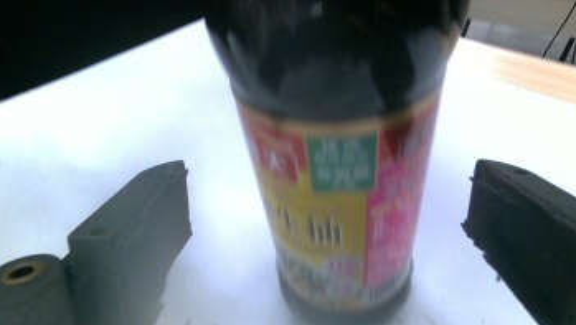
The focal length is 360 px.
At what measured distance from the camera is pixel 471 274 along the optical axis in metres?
0.184

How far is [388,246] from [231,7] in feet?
0.294

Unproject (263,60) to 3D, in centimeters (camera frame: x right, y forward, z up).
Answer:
(-0.5, 7.7, 2.2)

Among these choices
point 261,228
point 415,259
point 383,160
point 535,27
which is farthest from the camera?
point 535,27

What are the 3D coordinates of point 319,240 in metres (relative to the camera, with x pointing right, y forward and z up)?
(0.010, 0.115, -0.025)

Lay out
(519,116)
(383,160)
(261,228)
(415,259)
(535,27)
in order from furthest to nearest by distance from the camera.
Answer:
(535,27)
(519,116)
(261,228)
(415,259)
(383,160)

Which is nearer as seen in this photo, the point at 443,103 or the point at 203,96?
the point at 443,103

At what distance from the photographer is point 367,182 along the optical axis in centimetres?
9.6

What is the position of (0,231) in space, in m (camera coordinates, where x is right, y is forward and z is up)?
(-0.200, 0.251, -0.048)

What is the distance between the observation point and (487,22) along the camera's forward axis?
125.5 centimetres

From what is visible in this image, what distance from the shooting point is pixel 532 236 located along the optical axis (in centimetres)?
7.5

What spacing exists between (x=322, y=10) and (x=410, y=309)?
0.157m

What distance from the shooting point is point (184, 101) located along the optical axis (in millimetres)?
347

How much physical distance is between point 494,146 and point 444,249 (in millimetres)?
99

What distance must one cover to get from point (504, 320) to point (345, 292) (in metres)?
0.088

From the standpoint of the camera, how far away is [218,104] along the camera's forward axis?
1.100ft

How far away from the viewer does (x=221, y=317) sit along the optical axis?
0.186 metres

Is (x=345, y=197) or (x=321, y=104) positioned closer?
(x=321, y=104)

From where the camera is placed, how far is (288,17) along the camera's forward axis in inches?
2.74

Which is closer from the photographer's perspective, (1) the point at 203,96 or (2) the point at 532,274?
(2) the point at 532,274

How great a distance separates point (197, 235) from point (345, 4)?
0.189 m

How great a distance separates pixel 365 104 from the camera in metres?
0.080

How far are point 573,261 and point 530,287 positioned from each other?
0.014 m
